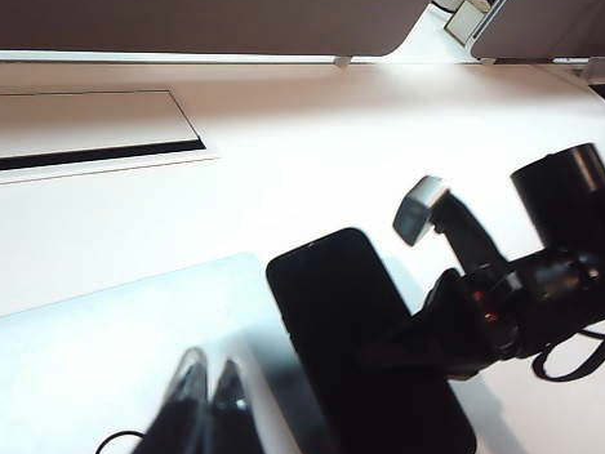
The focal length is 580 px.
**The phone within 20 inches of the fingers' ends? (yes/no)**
Yes

